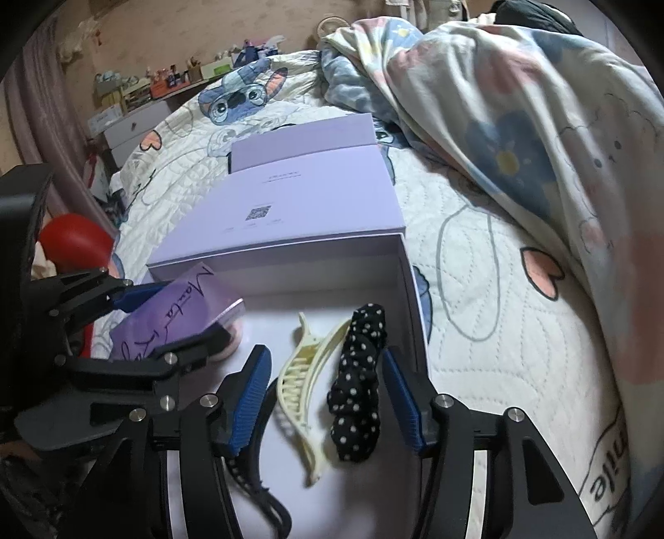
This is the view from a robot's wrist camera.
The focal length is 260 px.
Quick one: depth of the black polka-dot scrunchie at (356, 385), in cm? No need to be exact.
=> Roughly 13 centimeters from the viewpoint.
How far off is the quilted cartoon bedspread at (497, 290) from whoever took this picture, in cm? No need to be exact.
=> The camera is 17 centimeters from the quilted cartoon bedspread at (497, 290).
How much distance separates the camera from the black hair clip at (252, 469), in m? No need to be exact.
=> I'd estimate 0.12 meters.
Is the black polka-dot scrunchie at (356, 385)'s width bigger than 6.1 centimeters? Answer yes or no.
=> No.
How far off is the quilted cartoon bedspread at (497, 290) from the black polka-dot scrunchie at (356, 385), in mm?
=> Close to 135 millimeters.
